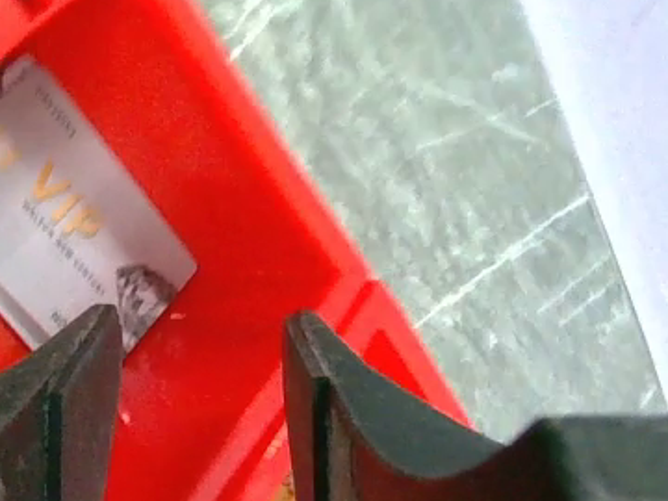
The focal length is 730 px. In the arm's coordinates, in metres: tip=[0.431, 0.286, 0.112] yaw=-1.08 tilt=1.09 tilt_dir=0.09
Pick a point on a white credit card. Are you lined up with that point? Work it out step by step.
White credit card: at (12, 182)
Spot straight below the gripper: (41, 305)
Offset right in the image ≈ -0.011 m
Offset up in the image ≈ 0.037 m
Image right, in the arm's axes = (cos(yaw), sin(yaw)) = (cos(-1.08), sin(-1.08)) = (0.471, -0.882)
Image up, in the arm's axes = (-sin(yaw), cos(yaw)) = (0.882, 0.471)
Move = offset right × image right + offset up × image up = -0.011 × (0.471, -0.882) + 0.037 × (0.882, 0.471) = (0.027, 0.027) m
Goal = tip + move = (0.431, 0.286) + (0.027, 0.027) = (0.458, 0.313) m
Length of the move = √(0.027² + 0.027²) = 0.038 m
Lined up (within 0.02 m)? 0.038 ≥ 0.02, so no
